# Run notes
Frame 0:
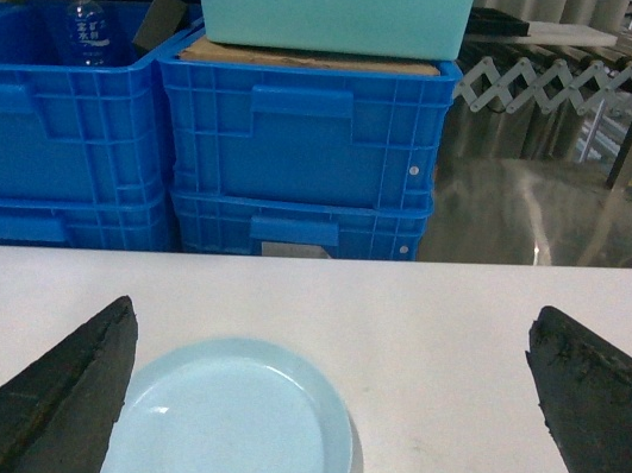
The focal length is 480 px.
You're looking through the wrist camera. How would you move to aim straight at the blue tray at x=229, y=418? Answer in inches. Left 2.3 inches, down 9.9 inches
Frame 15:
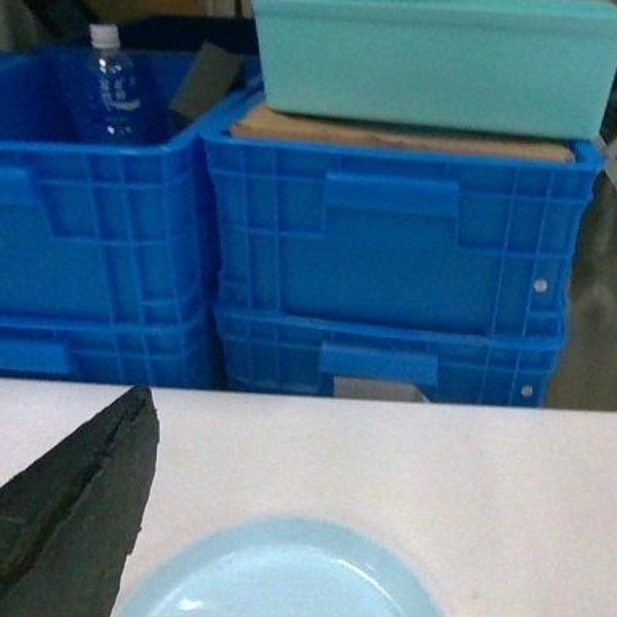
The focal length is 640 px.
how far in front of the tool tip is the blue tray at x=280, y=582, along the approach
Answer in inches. 6.3 inches
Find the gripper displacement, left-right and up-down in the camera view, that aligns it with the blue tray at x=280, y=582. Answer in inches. Left 2.4 inches, down 11.2 inches
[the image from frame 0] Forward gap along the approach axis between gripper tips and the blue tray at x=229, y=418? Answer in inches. 6.2 inches
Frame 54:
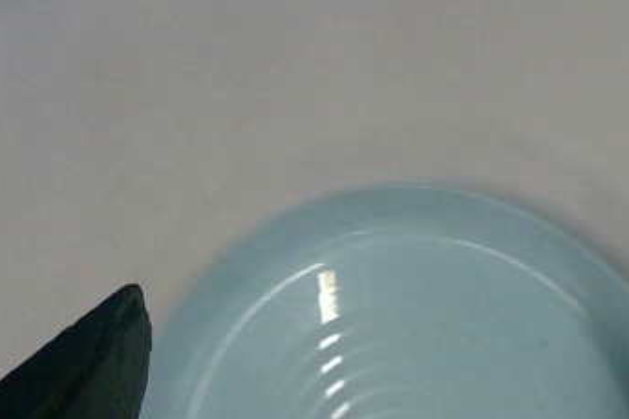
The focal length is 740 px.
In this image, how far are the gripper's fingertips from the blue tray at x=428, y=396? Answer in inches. 5.6 inches
